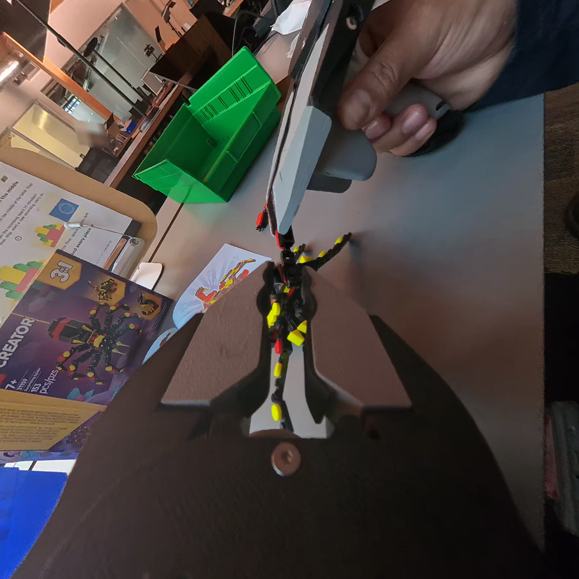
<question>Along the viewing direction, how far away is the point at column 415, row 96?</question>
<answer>Somewhere near 16.2 centimetres.</answer>
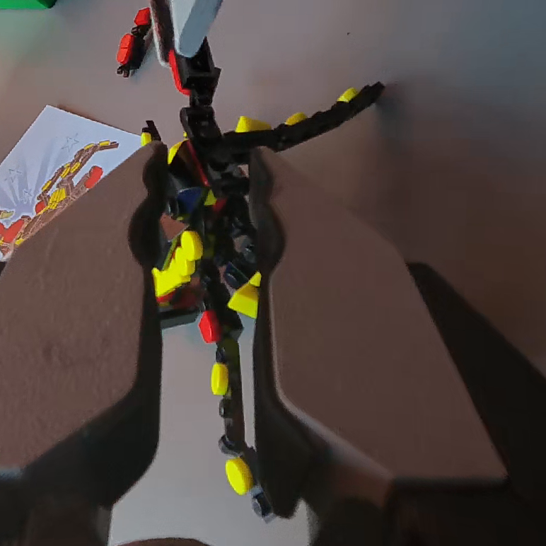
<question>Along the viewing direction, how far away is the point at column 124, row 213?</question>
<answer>Somewhere near 10.2 centimetres.</answer>
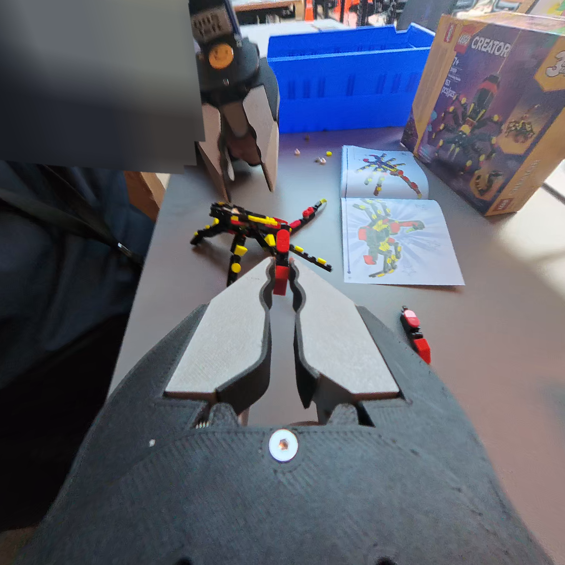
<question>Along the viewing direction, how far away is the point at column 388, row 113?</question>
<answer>Somewhere near 40.5 centimetres.</answer>
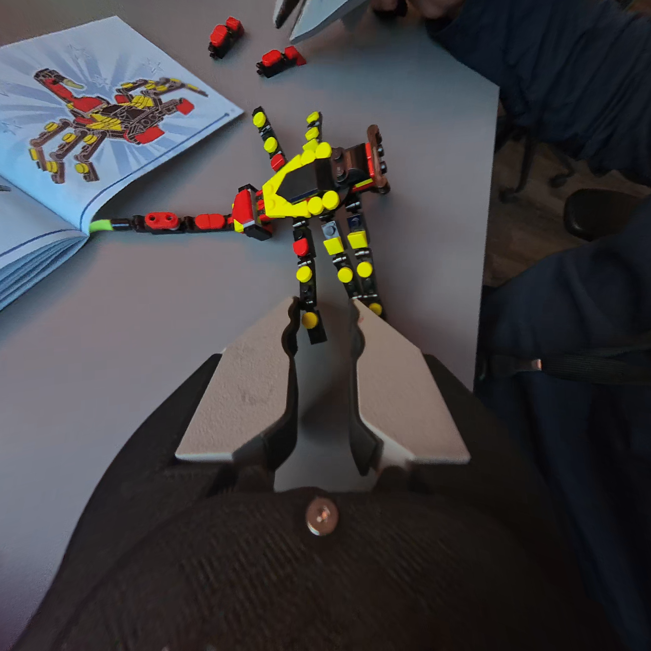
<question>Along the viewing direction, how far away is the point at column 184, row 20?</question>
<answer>Somewhere near 20.9 centimetres.</answer>
